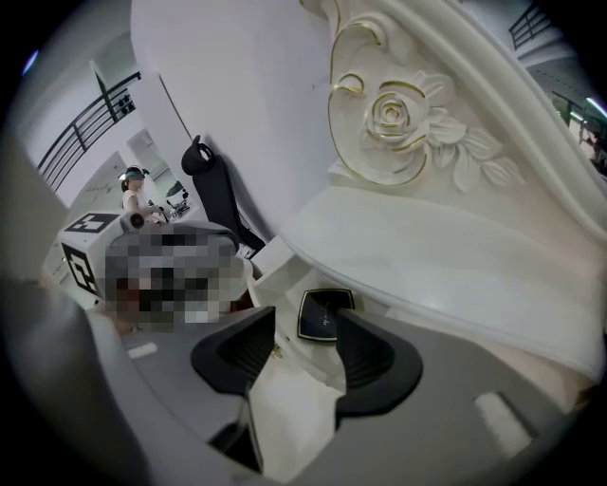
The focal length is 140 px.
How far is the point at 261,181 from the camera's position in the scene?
50.0cm

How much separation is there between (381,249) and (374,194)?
9.5 centimetres

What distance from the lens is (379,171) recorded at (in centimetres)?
15.7

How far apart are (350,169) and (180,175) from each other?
1272 millimetres

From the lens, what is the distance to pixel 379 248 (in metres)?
0.127

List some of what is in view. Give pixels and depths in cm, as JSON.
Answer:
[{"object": "black compact", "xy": [321, 314], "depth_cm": 15.6}, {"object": "open white drawer", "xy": [280, 271], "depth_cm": 18.9}]

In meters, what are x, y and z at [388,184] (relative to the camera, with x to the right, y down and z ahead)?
(0.102, -0.067, 0.158)

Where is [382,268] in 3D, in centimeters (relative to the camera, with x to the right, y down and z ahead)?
(6.5, 2.6, 11.2)

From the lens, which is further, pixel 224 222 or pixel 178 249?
pixel 224 222

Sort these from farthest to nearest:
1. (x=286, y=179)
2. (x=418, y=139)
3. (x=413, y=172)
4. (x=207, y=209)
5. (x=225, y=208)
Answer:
(x=207, y=209) > (x=225, y=208) > (x=286, y=179) > (x=413, y=172) > (x=418, y=139)

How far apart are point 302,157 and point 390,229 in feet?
0.782

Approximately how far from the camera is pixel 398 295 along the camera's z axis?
0.092 metres

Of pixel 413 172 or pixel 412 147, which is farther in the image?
pixel 413 172

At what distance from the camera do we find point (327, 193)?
0.229 metres

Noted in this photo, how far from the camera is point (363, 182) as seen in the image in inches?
7.23

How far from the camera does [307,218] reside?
199 mm

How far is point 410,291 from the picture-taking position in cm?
9.0

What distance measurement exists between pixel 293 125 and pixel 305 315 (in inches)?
12.61
